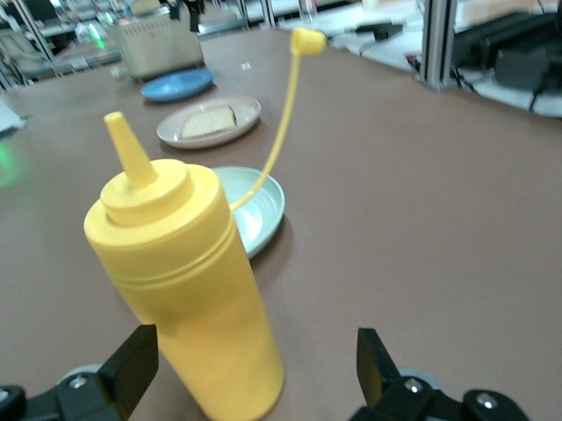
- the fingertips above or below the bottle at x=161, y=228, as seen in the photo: below
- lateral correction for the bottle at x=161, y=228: left
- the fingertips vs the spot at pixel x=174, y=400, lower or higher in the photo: higher
